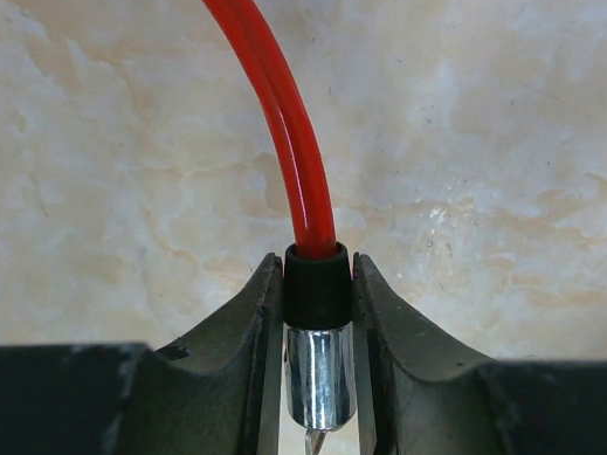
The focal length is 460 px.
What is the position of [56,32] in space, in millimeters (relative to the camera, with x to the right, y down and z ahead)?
(-102, -81, 188)

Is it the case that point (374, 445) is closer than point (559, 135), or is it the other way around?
point (374, 445)

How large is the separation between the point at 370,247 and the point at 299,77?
83 mm

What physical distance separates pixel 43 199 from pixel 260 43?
5.81 inches

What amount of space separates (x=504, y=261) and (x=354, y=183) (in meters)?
0.083

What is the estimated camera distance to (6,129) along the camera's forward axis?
7.86 inches

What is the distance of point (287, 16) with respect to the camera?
0.186m

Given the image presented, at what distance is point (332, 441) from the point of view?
0.807 feet

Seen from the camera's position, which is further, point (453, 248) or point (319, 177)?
point (453, 248)

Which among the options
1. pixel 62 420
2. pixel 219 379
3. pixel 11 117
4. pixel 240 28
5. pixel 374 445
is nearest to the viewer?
pixel 62 420

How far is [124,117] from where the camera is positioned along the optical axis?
0.198 metres

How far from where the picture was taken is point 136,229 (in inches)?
8.37

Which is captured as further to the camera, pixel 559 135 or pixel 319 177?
pixel 559 135

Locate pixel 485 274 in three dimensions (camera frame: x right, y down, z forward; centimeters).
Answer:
(8.8, 2.3, 21.8)

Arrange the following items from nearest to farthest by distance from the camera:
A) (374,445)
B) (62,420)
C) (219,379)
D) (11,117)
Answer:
(62,420)
(219,379)
(374,445)
(11,117)

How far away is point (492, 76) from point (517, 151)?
0.117ft

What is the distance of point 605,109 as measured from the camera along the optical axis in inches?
7.71

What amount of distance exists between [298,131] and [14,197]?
15.7 centimetres

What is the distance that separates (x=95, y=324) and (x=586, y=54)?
25.8 centimetres

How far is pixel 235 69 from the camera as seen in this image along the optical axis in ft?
0.630

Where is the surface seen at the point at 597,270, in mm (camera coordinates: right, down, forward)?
(144, 21, 218)

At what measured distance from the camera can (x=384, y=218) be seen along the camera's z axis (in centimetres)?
21.1

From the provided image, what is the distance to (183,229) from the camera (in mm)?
212
